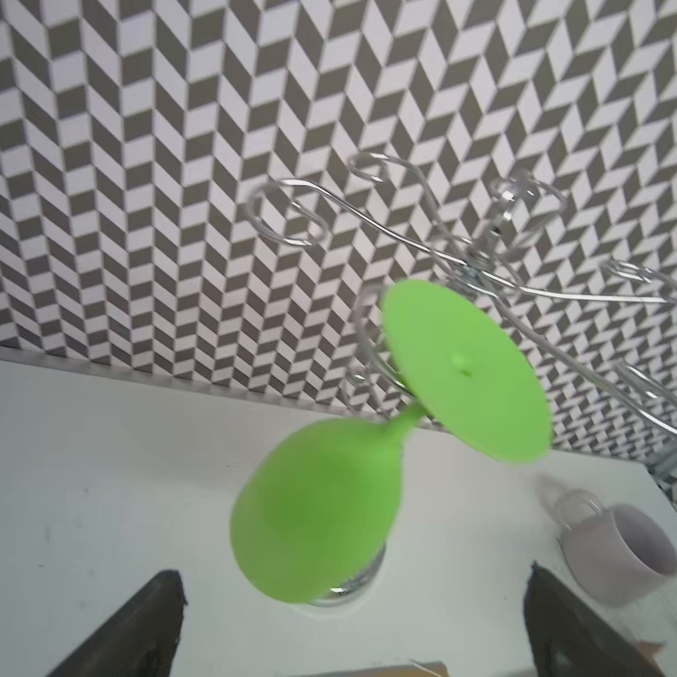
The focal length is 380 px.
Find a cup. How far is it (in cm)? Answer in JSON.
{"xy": [618, 548], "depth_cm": 45.4}
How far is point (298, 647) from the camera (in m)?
0.353
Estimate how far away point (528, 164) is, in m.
0.376
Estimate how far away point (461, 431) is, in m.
0.117
